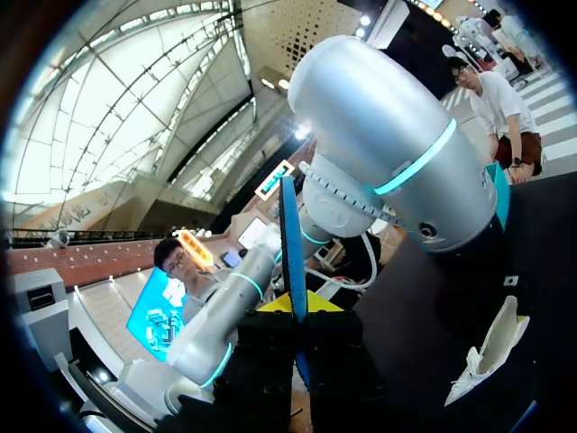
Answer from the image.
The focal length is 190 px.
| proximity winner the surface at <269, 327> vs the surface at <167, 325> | the surface at <269, 327> |
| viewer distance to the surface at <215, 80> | 3.88 meters |
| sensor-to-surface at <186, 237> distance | 4.89 meters |
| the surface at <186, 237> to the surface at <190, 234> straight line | 0.18 meters |
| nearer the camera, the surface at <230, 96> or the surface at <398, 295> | the surface at <398, 295> |
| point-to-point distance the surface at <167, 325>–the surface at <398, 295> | 1.61 meters |
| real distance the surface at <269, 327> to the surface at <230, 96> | 6.73 meters |
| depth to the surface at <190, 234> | 5.02 meters |
